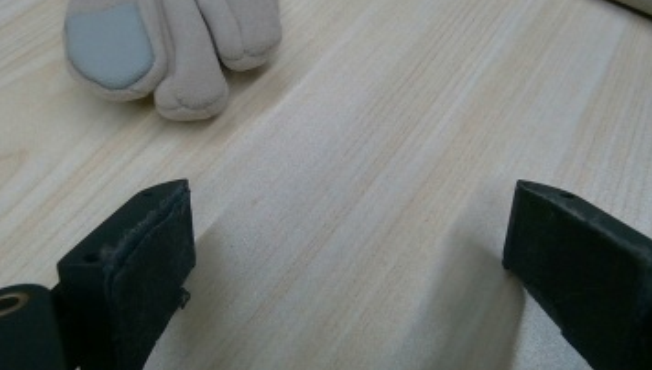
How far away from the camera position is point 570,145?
0.122m

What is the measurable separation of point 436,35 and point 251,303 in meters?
0.110

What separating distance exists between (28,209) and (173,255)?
0.197 feet

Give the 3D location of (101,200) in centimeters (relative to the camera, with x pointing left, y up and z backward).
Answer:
(6.3, -0.4, -10.9)

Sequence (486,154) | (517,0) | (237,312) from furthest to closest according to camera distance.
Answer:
(517,0) → (486,154) → (237,312)

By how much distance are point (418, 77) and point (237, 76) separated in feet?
0.198

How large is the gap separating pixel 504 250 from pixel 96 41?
125 millimetres

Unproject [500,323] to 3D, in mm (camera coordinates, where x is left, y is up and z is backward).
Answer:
(-43, -34, -98)

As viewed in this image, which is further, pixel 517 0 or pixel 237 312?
pixel 517 0

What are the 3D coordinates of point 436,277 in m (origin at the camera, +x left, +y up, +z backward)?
(-0.028, -0.024, -0.103)

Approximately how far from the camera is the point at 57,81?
127 millimetres

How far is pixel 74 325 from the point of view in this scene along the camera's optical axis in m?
0.060

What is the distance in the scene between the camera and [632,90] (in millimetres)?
132

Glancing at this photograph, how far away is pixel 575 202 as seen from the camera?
0.078m

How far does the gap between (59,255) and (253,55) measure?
7.6cm

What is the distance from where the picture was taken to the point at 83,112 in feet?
0.401

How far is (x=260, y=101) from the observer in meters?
0.127

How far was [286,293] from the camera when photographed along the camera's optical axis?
0.328ft

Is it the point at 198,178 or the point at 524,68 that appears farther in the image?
the point at 524,68

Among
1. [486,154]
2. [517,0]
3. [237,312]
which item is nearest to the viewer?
[237,312]

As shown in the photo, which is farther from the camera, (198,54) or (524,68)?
(524,68)

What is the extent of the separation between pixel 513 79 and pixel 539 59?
0.014 metres

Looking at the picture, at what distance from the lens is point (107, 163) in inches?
4.51
